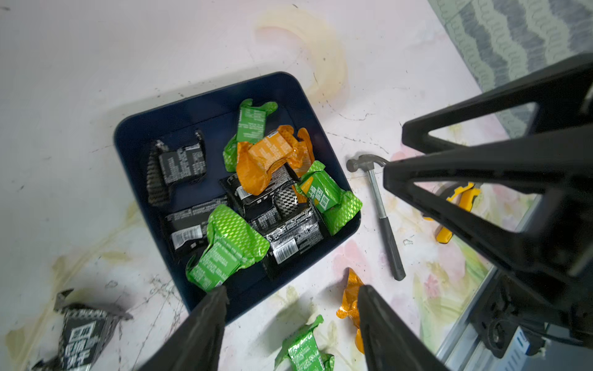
the black packet at [186, 223] depth (from camera): 0.21 meters
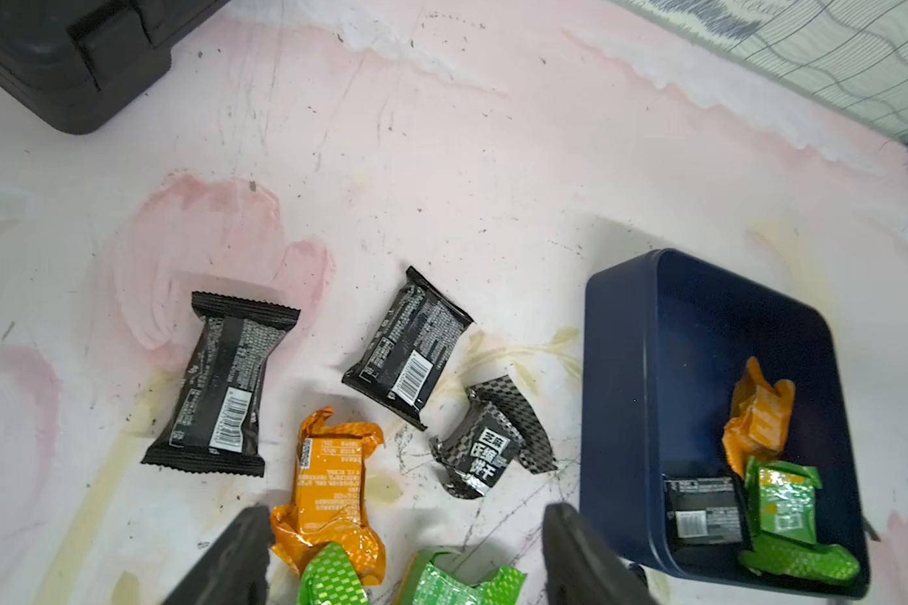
the blue box at [681, 319] depth (from camera): 0.36 meters
